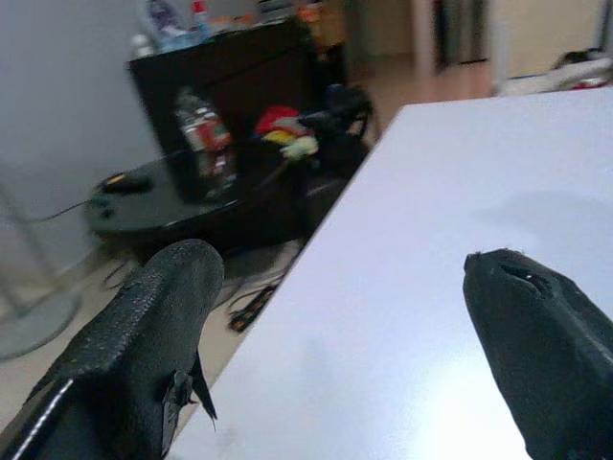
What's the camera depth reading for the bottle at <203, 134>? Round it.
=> 57 in
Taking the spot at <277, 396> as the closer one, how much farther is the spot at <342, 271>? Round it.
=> 4 in
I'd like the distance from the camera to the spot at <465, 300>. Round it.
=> 4 in
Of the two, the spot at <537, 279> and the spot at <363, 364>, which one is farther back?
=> The spot at <363, 364>
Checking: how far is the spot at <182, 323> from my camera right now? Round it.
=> 3 in
